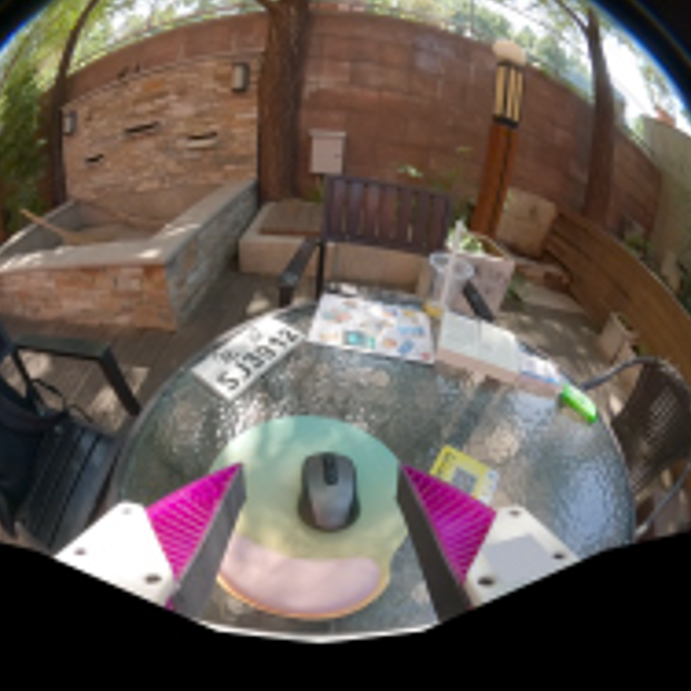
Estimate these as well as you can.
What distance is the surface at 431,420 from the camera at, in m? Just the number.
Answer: 0.43
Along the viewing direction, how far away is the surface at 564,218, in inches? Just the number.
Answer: 107
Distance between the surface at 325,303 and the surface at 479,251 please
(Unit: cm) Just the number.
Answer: 142
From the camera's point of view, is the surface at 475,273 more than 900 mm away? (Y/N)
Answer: Y.
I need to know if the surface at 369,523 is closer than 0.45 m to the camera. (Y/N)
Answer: Y.
